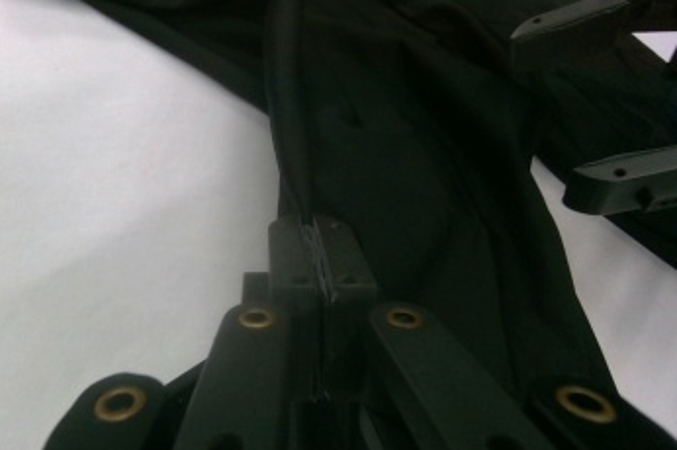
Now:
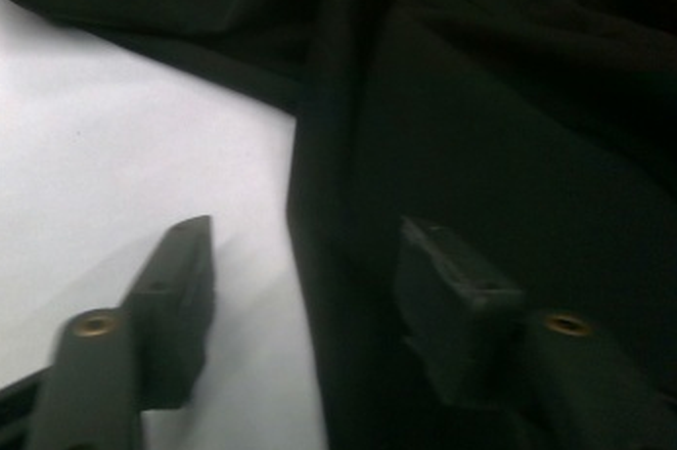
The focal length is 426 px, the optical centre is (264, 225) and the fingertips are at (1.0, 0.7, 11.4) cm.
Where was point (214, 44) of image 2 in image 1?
[168, 21]
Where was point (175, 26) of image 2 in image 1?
[140, 2]
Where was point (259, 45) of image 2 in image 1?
[201, 29]
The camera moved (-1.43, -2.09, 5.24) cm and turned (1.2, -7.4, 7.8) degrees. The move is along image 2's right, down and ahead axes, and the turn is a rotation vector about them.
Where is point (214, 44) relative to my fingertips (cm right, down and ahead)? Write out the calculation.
Match in image 1: (168, 21)
Lens distortion: small, but the parallax is too slight for a reliable depth
Depth by eye ≈ 14.1 cm
Right of the camera = (x − centre x) × depth ÷ focal length = (214 − 264) × 14.1 ÷ 426 = -1.7 cm
Down from the camera = (y − centre y) × depth ÷ focal length = (44 − 225) × 14.1 ÷ 426 = -6.0 cm
Offset = (right, down, depth) − fingertips = (-1.7, -6.0, 14.1) − (1.0, 0.7, 11.4) = (-2.7, -6.7, 2.7) cm
Between the fingers? no
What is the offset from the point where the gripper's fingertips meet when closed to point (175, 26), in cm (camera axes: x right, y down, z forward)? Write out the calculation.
Match in image 1: (140, 2)
Lens distortion: small
Corrected for the turn = (140, 2) rotated by (-1.2, 7.4, -7.8) degrees = (172, 35)
Parallax in y = 35 − 26 = 9 px, too small to triangulate
Depth by eye ≈ 13.8 cm
Right of the camera = (x − centre x) × depth ÷ focal length = (175 − 264) × 13.8 ÷ 426 = -2.9 cm
Down from the camera = (y − centre y) × depth ÷ focal length = (26 − 225) × 13.8 ÷ 426 = -6.4 cm
Offset = (right, down, depth) − fingertips = (-2.9, -6.4, 13.8) − (1.0, 0.7, 11.4) = (-3.9, -7.1, 2.4) cm
Between the fingers? no
